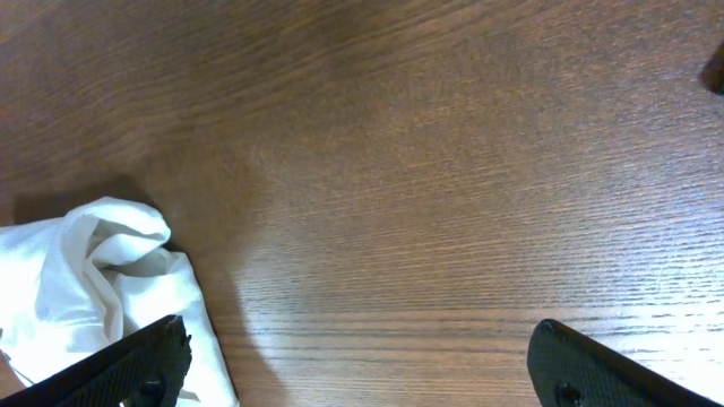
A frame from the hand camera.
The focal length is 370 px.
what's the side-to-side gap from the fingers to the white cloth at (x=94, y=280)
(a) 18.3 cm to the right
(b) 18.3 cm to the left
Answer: (b) 18.3 cm to the left
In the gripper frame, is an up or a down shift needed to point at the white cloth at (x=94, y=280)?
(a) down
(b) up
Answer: (a) down
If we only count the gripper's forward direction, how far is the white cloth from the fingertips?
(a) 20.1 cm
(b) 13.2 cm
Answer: (b) 13.2 cm
